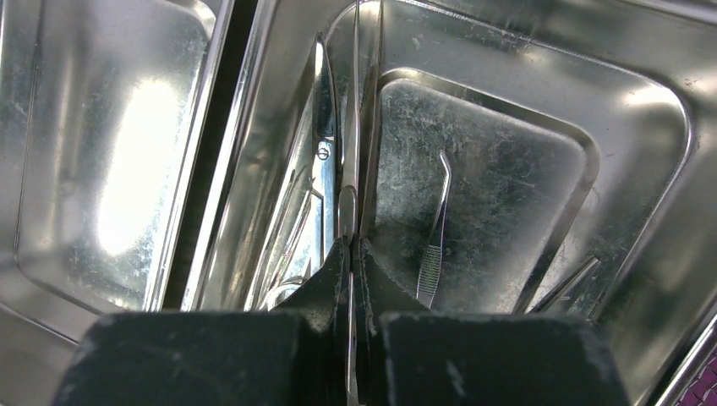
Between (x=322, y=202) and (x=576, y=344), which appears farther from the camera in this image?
(x=322, y=202)

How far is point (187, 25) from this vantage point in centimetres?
16.0

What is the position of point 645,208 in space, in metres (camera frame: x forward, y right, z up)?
(0.138, 0.110, -0.002)

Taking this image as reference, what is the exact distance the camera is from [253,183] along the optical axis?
0.546 ft

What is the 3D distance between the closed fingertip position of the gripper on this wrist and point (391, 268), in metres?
0.025

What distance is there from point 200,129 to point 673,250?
0.198 m

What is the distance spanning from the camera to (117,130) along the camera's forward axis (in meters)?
0.178

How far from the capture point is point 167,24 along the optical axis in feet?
0.531

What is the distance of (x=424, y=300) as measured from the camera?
162mm

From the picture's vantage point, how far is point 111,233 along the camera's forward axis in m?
0.191

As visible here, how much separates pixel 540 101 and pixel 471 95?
0.085 ft

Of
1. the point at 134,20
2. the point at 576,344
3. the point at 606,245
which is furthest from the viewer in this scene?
the point at 134,20

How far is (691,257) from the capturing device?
133 mm

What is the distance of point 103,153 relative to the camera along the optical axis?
0.182 m

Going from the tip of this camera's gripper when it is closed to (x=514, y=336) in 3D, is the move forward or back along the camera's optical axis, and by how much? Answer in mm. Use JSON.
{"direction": "back", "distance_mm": 117}

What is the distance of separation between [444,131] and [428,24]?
0.042 metres

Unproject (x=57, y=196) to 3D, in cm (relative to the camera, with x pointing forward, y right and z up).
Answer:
(19.3, -16.0, 0.4)

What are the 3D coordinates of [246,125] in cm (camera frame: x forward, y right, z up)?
(15.8, -4.8, 3.4)

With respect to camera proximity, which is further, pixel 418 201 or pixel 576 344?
pixel 418 201

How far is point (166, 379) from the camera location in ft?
0.100

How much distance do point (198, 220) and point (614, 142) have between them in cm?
18.1

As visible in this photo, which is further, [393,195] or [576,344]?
[393,195]

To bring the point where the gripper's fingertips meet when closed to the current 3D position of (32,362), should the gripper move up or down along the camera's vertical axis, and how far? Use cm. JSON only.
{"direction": "down", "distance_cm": 8.0}

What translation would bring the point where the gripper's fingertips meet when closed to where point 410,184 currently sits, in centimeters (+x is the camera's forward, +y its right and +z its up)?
(0.5, 2.4, 2.5)

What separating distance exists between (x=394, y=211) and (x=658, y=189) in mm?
100

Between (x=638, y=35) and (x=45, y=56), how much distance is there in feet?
0.836

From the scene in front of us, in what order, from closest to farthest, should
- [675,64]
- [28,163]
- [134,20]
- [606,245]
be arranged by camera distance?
[675,64] < [606,245] < [134,20] < [28,163]
